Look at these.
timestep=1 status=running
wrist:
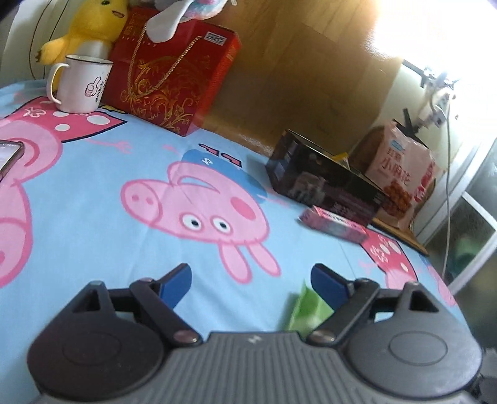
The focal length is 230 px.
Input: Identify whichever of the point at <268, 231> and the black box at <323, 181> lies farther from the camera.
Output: The black box at <323, 181>.
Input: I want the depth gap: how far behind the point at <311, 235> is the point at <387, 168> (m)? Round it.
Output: ~0.20 meters.
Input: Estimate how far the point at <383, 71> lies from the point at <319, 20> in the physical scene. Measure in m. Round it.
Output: ~0.19 meters.
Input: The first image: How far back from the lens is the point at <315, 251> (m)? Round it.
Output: ~0.26 meters.
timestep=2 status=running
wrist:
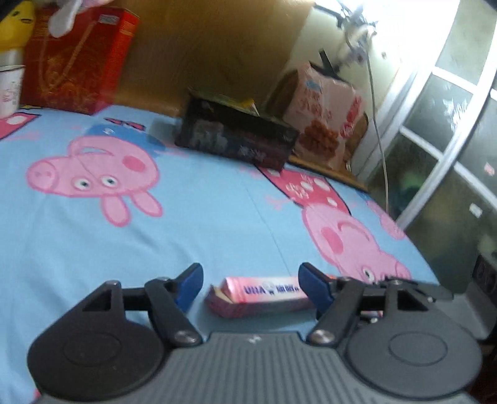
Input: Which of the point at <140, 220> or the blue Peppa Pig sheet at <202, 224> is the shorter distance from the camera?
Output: The point at <140, 220>.
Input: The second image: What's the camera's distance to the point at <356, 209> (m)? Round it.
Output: ~0.44 meters.
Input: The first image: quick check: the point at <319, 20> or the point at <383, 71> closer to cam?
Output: The point at <319, 20>.
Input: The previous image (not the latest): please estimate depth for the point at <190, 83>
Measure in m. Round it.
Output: ~0.32 meters.
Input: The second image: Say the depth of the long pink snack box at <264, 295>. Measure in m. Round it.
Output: ~0.16 meters.
